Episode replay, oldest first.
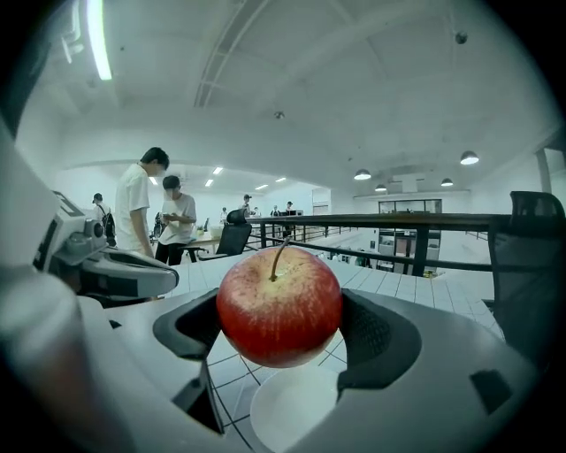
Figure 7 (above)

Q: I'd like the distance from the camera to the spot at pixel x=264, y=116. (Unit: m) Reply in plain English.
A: About 2.77 m from the camera.
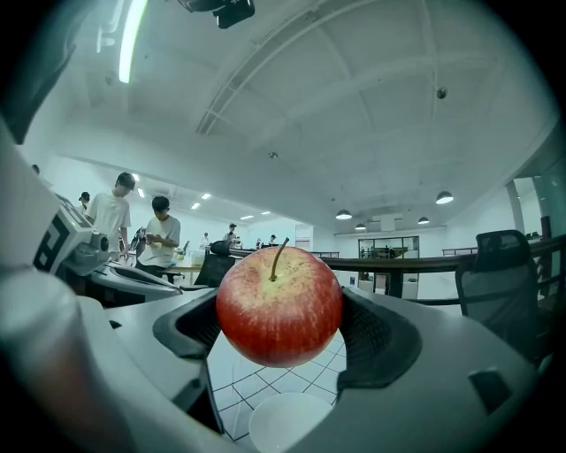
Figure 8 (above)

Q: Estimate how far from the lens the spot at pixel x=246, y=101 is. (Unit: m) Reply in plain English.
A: I'd estimate 1.90 m.
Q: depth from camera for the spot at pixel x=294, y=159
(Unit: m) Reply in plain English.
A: Somewhere near 3.47 m.
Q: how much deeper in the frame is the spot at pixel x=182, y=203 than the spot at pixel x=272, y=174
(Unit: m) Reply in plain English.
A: Estimated 1.85 m.
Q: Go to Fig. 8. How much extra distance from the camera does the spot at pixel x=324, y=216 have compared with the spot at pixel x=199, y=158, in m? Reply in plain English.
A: Around 3.34 m deeper.
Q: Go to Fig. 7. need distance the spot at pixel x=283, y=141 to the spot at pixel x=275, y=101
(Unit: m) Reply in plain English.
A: Close to 1.10 m.
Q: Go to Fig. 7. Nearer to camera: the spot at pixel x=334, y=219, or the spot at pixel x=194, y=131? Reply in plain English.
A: That's the spot at pixel x=334, y=219.
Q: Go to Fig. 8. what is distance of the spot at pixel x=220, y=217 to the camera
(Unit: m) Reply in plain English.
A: Somewhere near 6.33 m.
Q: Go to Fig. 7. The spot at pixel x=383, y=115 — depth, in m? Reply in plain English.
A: Somewhere near 2.22 m.
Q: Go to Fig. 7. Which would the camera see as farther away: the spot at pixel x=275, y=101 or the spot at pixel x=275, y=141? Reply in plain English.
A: The spot at pixel x=275, y=141 is further.
